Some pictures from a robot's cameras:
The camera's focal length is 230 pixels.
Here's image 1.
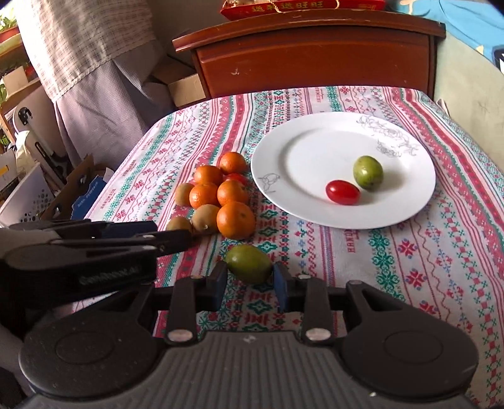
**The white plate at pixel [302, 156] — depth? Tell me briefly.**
Looks like 0.257 meters.

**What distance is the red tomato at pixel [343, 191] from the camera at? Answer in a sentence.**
The depth is 0.188 meters.

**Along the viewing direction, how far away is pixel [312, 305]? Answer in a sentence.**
I'd say 0.074 meters.

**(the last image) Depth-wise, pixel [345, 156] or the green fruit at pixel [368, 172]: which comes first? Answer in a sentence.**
I'd say the green fruit at pixel [368, 172].

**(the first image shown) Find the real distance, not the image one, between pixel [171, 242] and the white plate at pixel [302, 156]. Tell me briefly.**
Roughly 0.170 meters.

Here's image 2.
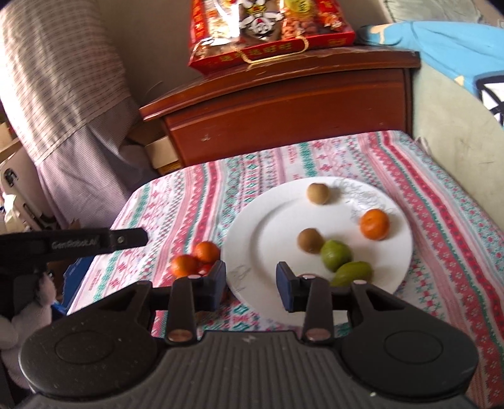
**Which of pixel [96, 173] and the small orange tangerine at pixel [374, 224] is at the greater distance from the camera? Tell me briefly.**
Looks like pixel [96, 173].

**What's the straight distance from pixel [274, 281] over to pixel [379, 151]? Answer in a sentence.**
I get 0.281 meters.

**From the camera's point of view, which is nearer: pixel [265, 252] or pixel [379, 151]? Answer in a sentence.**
Pixel [265, 252] is the nearer one.

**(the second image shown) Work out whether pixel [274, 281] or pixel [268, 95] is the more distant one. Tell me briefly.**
Looks like pixel [268, 95].

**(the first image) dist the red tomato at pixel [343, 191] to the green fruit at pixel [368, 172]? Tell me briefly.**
Estimated: 0.032 meters.

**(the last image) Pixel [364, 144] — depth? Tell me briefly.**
0.352 meters.

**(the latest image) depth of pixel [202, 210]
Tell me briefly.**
About 0.352 meters from the camera.

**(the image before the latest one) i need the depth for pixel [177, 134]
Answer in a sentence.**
Its depth is about 0.394 meters.

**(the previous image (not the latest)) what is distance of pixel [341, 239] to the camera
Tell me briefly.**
About 0.175 meters.

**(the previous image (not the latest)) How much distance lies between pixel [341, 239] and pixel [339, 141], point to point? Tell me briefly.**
0.143 meters

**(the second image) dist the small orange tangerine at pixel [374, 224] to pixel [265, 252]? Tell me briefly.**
0.118 meters

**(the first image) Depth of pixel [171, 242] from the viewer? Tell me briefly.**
Depth: 0.171 meters.

